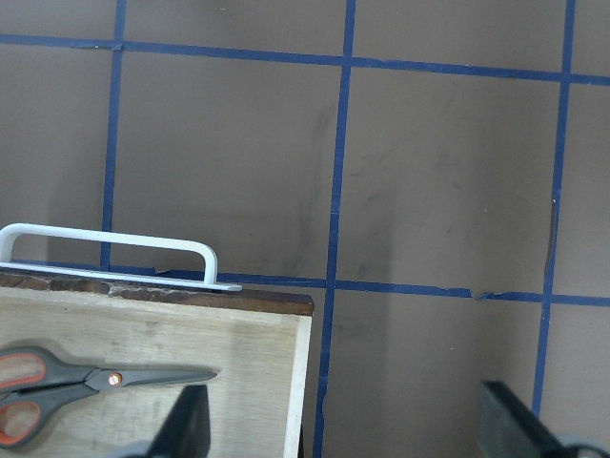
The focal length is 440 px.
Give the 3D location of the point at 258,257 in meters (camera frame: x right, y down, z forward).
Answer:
(-0.056, 0.034, 0.479)

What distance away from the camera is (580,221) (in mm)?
483

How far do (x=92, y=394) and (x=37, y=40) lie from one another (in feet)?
1.216

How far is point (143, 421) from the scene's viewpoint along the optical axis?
1.182ft

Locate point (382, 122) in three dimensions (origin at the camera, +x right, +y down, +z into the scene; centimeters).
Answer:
(7.8, -11.2, 47.5)

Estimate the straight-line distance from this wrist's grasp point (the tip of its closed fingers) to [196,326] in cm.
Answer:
23.3

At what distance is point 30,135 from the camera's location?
0.470 meters

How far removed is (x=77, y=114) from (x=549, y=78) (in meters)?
0.510

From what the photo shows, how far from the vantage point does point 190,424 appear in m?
0.123

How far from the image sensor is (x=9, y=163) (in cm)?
47.1

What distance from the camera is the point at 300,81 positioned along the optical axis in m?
0.472

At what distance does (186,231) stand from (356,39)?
0.905 feet

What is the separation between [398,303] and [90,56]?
0.425m

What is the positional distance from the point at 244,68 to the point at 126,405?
1.128ft

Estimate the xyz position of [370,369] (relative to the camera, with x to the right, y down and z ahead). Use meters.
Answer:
(0.066, 0.158, 0.485)

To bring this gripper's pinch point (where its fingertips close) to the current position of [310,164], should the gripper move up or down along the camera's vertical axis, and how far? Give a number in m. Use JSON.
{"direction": "up", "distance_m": 0.127}

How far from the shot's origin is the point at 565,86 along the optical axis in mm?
477

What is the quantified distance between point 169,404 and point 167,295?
11.8 cm

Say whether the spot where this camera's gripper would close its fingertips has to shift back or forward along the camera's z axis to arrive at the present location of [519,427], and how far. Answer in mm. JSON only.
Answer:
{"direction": "back", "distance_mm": 44}

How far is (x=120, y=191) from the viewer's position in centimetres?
47.4

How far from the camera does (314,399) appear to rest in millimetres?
486

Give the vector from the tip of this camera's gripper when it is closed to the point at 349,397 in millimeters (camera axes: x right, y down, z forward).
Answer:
(32, 129, 327)
